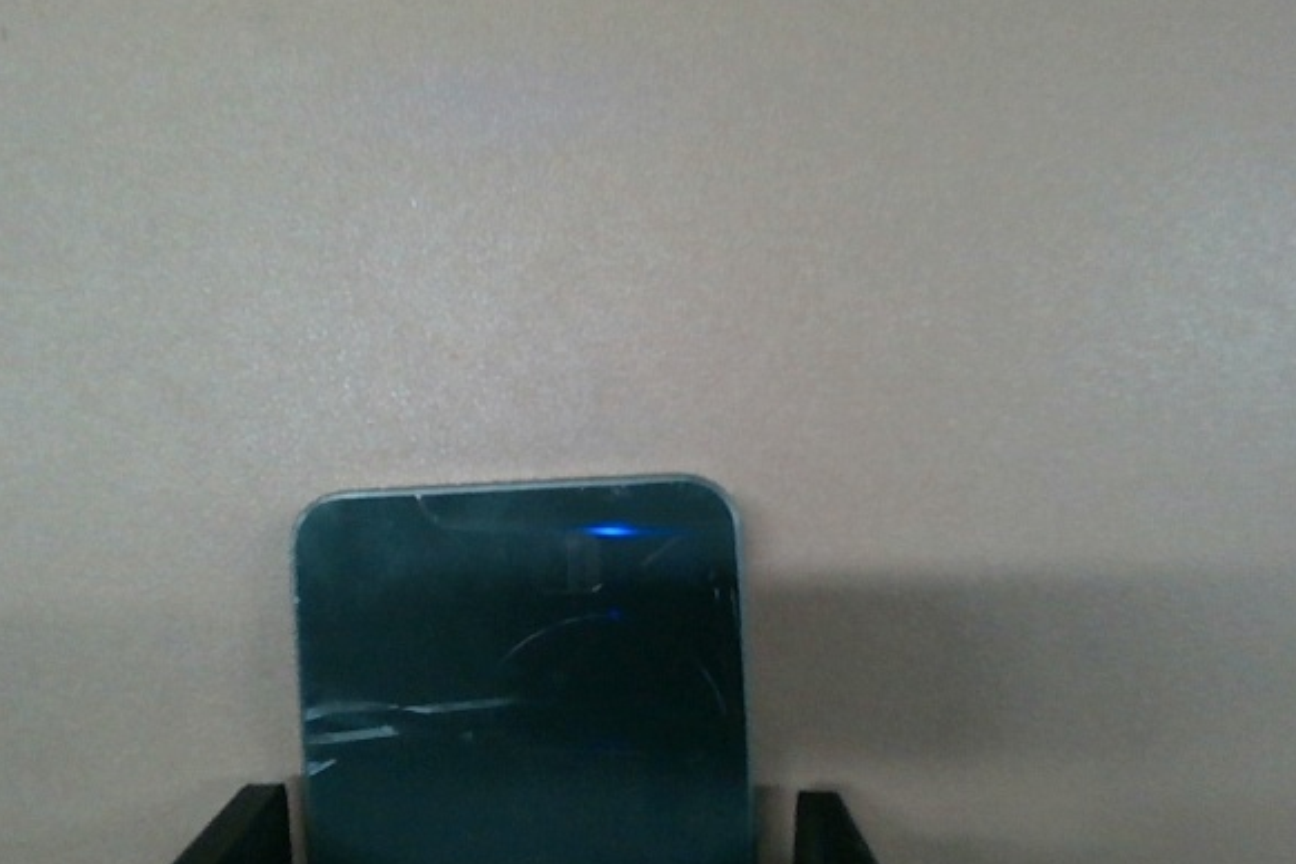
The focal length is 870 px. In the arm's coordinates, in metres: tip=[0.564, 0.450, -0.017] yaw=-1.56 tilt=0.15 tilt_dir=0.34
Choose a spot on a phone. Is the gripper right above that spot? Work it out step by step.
Phone: at (528, 811)
Spot straight below the gripper: (550, 811)
Offset right in the image ≈ 0.000 m
Offset up in the image ≈ 0.009 m
Image right, in the arm's axes = (cos(yaw), sin(yaw)) = (cos(-1.56), sin(-1.56)) = (0.011, -1.000)
Image up, in the arm's axes = (-sin(yaw), cos(yaw)) = (1.000, 0.011)
Move = offset right × image right + offset up × image up = 0.000 × (0.011, -1.000) + 0.009 × (1.000, 0.011) = (0.009, 0.000) m
Goal = tip + move = (0.564, 0.450) + (0.009, 0.000) = (0.573, 0.450) m
Length of the move = √(0.009² + 0.000²) = 0.009 m
Lined up (within 0.02 m)? 0.009 < 0.02, so yes
